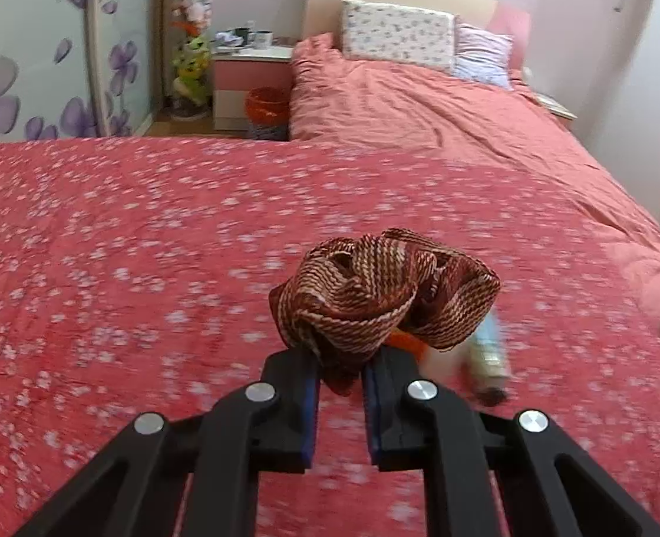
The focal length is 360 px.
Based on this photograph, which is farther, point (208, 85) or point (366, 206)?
point (208, 85)

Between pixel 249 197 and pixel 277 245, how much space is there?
69 mm

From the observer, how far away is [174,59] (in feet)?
5.49

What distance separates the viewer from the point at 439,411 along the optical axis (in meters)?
0.07

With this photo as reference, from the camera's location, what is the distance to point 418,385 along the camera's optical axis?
0.08 metres

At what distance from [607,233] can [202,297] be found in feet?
3.71

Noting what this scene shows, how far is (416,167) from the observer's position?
41.8 cm

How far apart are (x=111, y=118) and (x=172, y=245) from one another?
1.53 meters

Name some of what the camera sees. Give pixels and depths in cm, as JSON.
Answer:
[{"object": "red flowered cover", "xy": [49, 264], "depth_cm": 23.1}, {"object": "crumpled brown striped cloth", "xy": [382, 296], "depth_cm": 9.7}, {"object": "nightstand", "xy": [250, 81], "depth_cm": 165.4}]

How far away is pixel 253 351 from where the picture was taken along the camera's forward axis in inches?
8.72

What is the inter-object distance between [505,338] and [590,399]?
0.307 feet

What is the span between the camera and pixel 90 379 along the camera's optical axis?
0.18 m

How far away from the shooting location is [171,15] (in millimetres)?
1497

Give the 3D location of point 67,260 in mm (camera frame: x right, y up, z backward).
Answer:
(-214, 1, -239)

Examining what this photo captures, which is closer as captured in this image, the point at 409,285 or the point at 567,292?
the point at 409,285

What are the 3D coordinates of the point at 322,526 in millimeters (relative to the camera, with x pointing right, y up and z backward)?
(-5, -134, -153)

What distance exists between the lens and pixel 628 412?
21.0 centimetres

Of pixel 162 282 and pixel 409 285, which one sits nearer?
pixel 409 285
